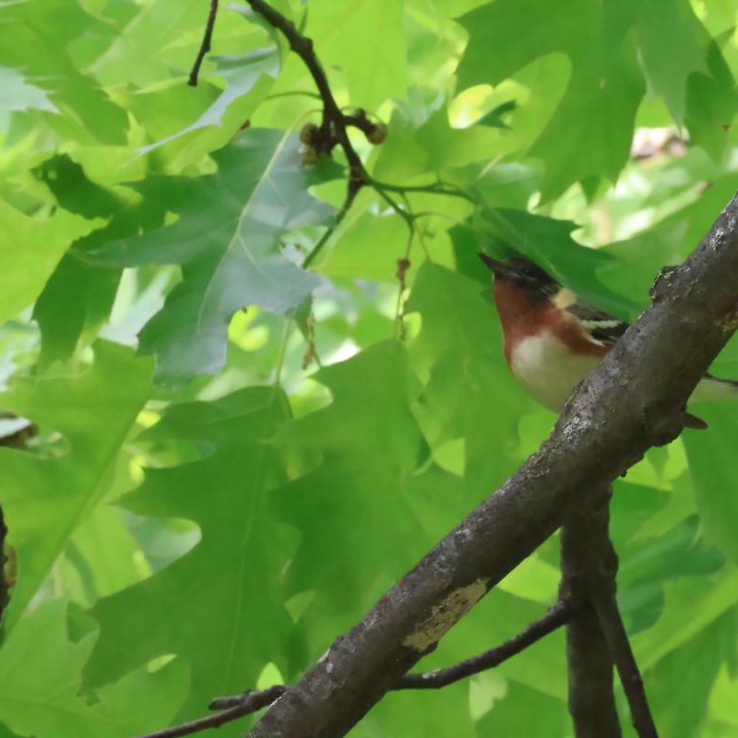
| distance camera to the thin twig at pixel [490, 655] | 58.9 cm |
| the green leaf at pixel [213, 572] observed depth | 65.7 cm |
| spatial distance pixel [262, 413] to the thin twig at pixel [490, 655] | 15.2 cm |
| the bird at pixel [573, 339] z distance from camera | 66.1 cm |
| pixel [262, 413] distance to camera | 67.1 cm |
